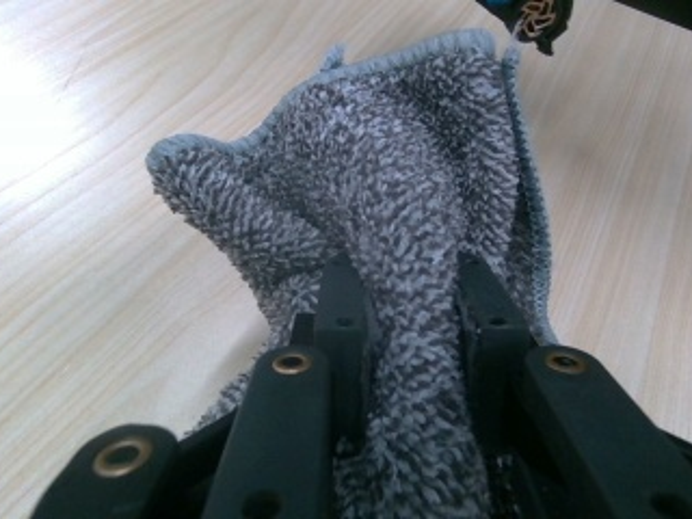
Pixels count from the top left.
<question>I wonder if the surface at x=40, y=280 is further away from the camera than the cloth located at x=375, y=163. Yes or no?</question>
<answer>Yes.</answer>
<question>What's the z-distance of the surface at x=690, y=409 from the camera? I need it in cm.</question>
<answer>Its depth is about 18 centimeters.</answer>
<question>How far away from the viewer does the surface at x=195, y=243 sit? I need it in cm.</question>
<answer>20 centimeters.</answer>
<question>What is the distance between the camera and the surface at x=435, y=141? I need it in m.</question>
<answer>The depth is 0.11 meters.</answer>
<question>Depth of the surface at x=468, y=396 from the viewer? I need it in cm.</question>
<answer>Its depth is about 8 centimeters.</answer>
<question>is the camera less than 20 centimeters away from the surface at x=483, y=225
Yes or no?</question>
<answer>Yes.</answer>
